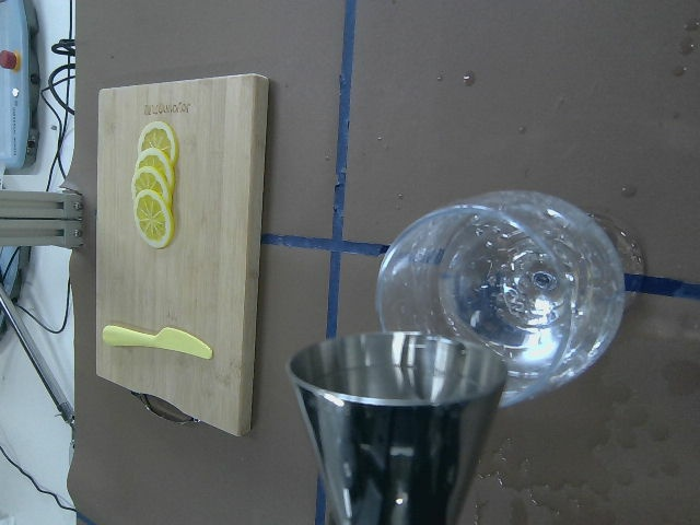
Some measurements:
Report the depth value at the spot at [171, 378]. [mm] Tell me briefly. The camera is 525 millimetres from the spot at [171, 378].
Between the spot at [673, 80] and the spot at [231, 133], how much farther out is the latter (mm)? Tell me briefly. Close to 171 millimetres.
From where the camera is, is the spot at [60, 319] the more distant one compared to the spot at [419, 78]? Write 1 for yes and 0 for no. 1
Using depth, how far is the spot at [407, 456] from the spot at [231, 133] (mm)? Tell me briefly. approx 361 millimetres
